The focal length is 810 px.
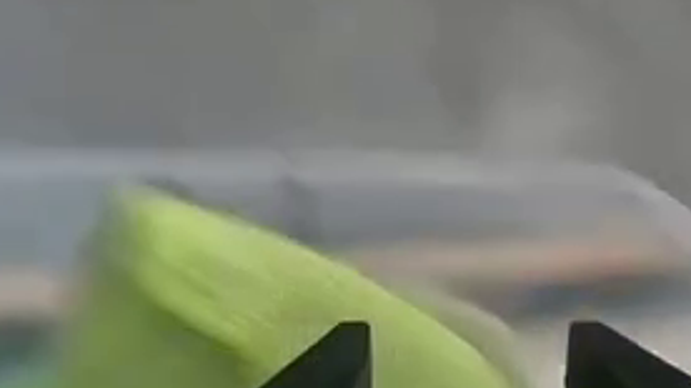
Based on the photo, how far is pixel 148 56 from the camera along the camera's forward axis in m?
1.467

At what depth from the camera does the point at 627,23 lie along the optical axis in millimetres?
1759

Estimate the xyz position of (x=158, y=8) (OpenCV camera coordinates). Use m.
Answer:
(-0.336, -0.336, 1.516)

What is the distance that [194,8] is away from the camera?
1531 millimetres

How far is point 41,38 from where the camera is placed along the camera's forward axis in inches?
56.73

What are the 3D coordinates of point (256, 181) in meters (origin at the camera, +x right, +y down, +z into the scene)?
(-0.025, -0.003, 0.232)

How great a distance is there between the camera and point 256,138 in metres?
1.430

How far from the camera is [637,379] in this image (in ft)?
0.274

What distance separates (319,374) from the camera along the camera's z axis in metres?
0.087

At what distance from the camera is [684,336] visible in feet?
1.313

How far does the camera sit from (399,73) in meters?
1.561

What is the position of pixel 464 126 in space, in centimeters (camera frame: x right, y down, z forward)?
(22.8, -12.7, 153.6)
